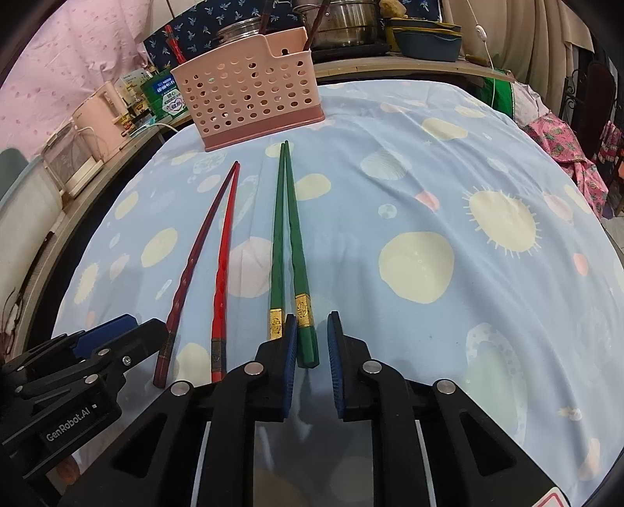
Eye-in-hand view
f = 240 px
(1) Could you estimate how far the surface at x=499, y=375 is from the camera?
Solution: Roughly 0.083 meters
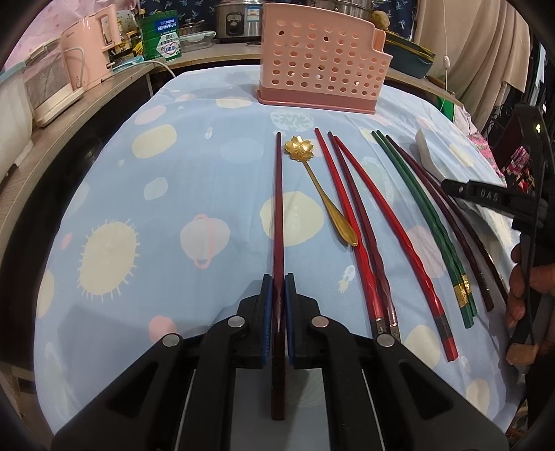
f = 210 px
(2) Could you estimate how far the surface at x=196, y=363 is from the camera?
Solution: Roughly 0.062 meters
